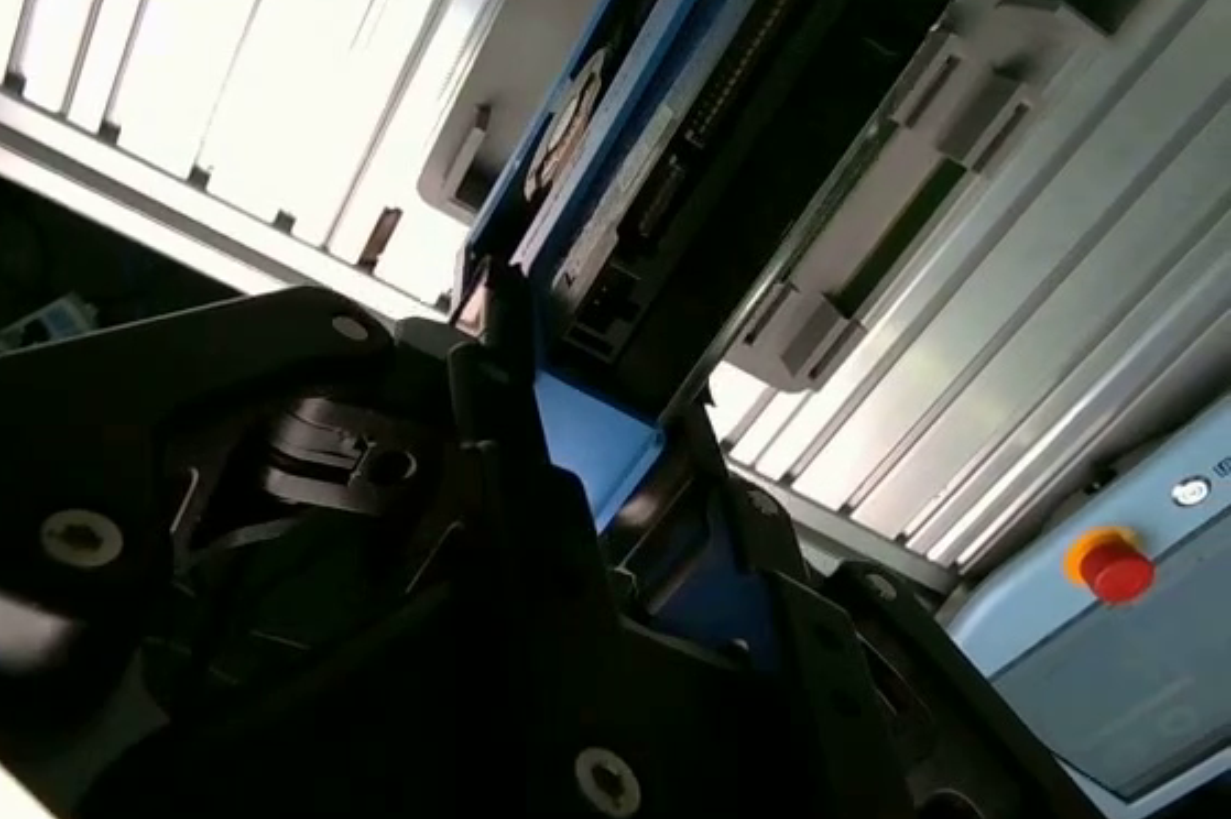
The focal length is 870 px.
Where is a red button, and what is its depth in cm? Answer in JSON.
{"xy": [1115, 569], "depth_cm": 41.2}
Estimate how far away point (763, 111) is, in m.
0.122
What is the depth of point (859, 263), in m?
0.383
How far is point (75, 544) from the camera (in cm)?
6.6
